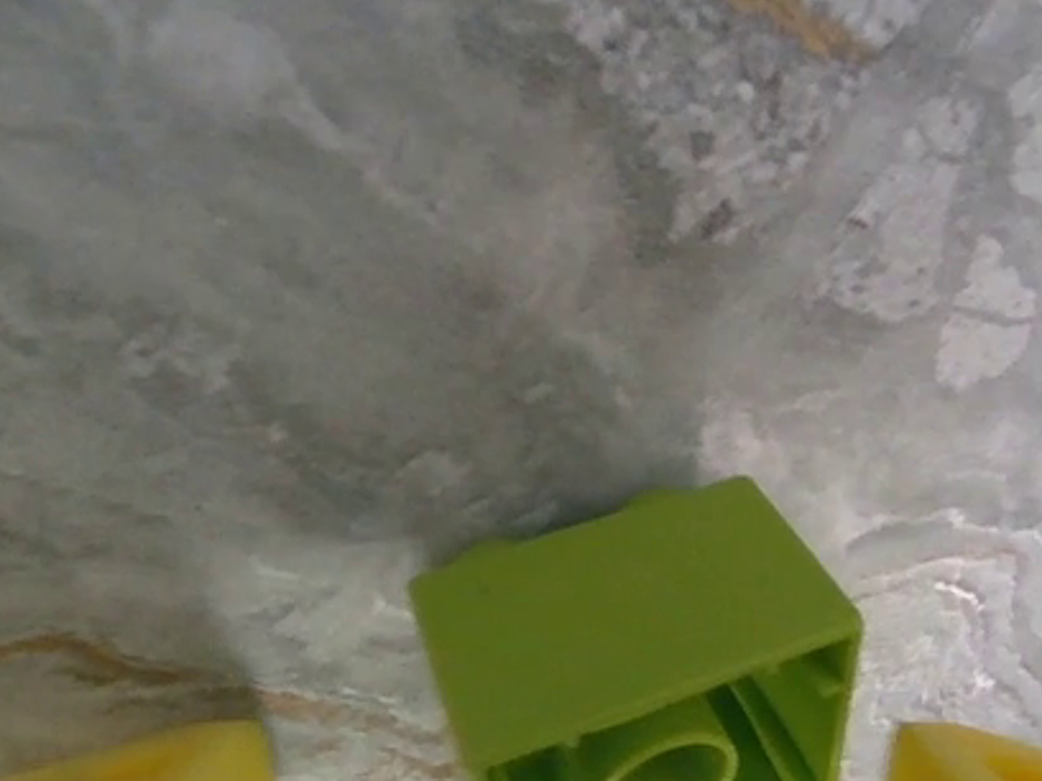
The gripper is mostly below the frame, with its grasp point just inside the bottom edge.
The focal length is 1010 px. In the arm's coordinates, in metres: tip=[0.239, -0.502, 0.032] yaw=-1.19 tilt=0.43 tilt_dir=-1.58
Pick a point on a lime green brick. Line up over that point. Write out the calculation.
Lime green brick: pixel (626, 718)
Going straight down, the gripper lands at: (575, 776)
Gap right in the image ~ -0.001 m
Gap up in the image ~ 0.022 m
Image right, in the arm's axes = (cos(yaw), sin(yaw)) = (cos(-1.19), sin(-1.19)) = (0.372, -0.928)
Image up, in the arm's axes = (-sin(yaw), cos(yaw)) = (0.928, 0.372)
Move = gap right * image right + gap up * image up = -0.001 * (0.372, -0.928) + 0.022 * (0.928, 0.372) = (0.020, 0.009) m
Target = tip + move = (0.239, -0.502) + (0.020, 0.009) = (0.259, -0.493) m
Distance to move = sqrt(0.020**2 + 0.009**2) = 0.022 m
Lined up before the move (within 0.02 m)? 0.022 >= 0.02, so no
